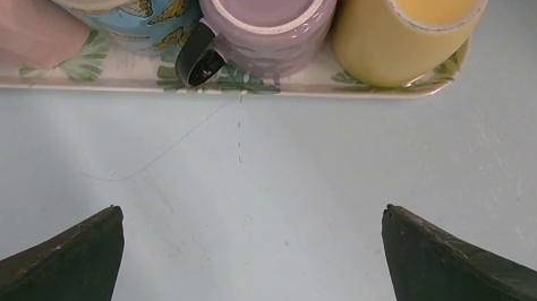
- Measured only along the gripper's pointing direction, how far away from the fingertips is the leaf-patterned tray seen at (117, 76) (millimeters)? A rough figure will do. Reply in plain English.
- The forward distance from the fingertips along the gripper's axis to the leaf-patterned tray seen at (117, 76) is 186 millimetres.
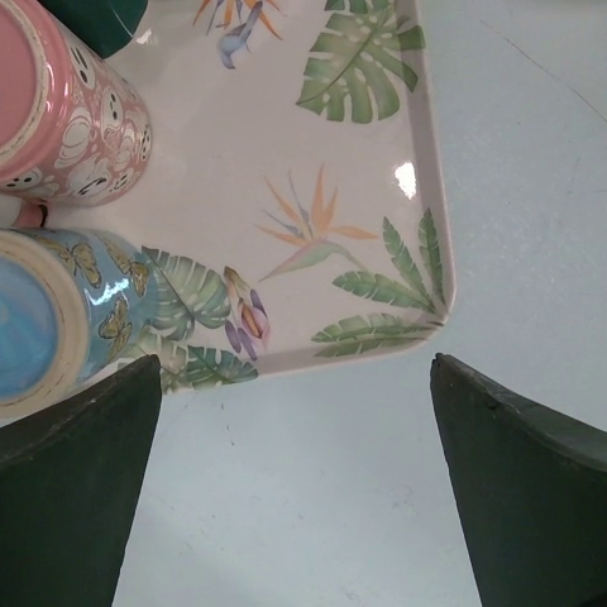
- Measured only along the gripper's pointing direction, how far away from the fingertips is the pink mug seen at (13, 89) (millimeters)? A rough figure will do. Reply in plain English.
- The forward distance from the fingertips along the gripper's axis to the pink mug seen at (13, 89) is 110 millimetres.
